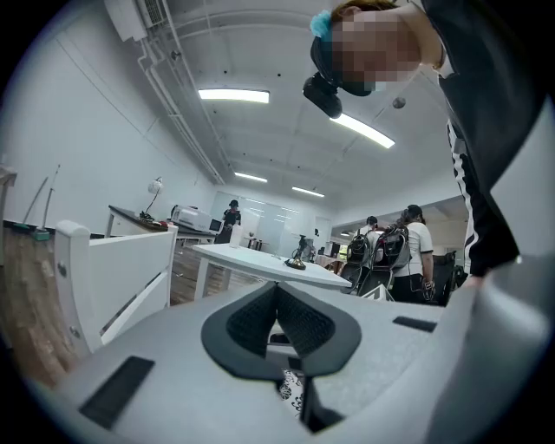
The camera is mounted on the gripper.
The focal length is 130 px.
**Question:** How far is the spot at 244,278 from where the picture was taken? I need it in metres. Return JSON.
**Answer:** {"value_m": 2.39}

**Question:** How far do you reckon the spot at 230,121 is from the spot at 268,153? I need it in metres. Return JSON.
**Answer:** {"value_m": 1.67}

**Question:** How far off is the spot at 192,107 from whoever took this picture? I need it in metres. Return JSON.
**Answer:** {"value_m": 2.38}

**Question:** please estimate depth for the spot at 294,132
I need it in metres. Return JSON.
**Answer:** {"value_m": 3.12}

**Question:** Give the depth of the spot at 268,153 relative to the camera. I need it in metres. Return JSON.
**Answer:** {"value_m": 4.33}

**Question:** What is the distance between the camera and the spot at 184,263? I need it in metres. Return JSON.
**Answer:** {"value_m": 2.15}

